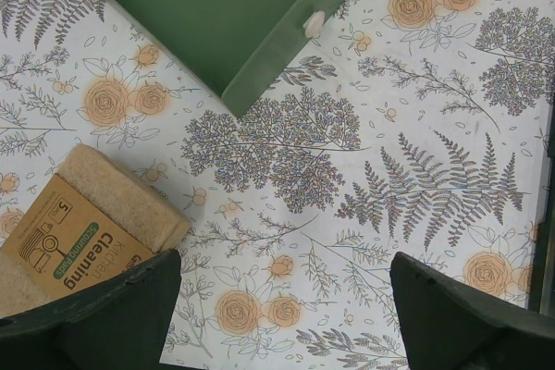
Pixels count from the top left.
Question: find the forward offset of the green tray seen at [222, 33] from the fingertips along the gripper's axis
I need it in millimetres. A rough figure will do. Reply in plain English.
Answer: Around 240 mm forward.

Question: How far apart sideways are the gripper tips and the green tray seen at [222, 33], and in what direction? I need it in millimetres. A rough figure will do. Reply in plain English.
Answer: Maybe 57 mm left.

